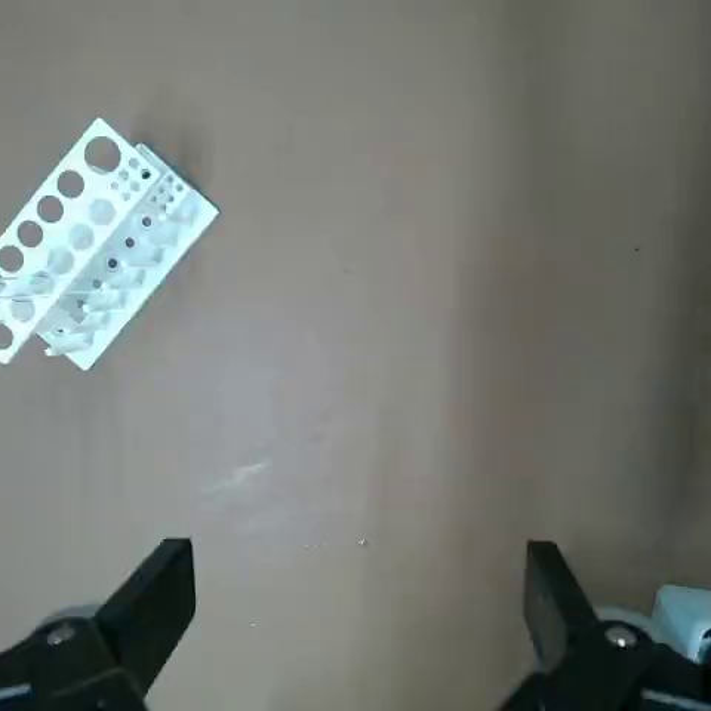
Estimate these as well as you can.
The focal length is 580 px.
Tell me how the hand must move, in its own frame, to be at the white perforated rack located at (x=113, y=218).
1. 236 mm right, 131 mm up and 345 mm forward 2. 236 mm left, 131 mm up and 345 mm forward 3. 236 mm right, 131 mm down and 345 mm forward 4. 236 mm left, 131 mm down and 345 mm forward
2.
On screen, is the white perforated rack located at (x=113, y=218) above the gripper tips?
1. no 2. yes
2.
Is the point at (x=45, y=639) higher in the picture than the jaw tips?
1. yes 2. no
2.
